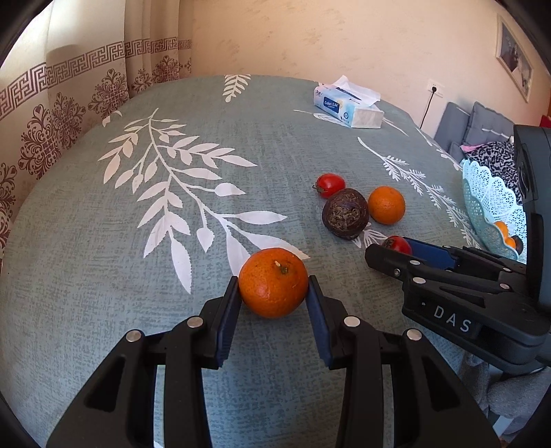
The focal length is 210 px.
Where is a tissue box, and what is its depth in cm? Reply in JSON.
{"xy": [339, 103], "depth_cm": 32.8}
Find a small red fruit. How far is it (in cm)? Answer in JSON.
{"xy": [328, 184], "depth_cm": 18.9}
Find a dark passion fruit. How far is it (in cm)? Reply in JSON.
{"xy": [345, 215], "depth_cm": 15.7}
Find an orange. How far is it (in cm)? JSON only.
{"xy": [274, 276], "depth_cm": 10.0}
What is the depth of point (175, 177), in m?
0.199
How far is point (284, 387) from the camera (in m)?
0.094
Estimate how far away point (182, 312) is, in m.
0.117
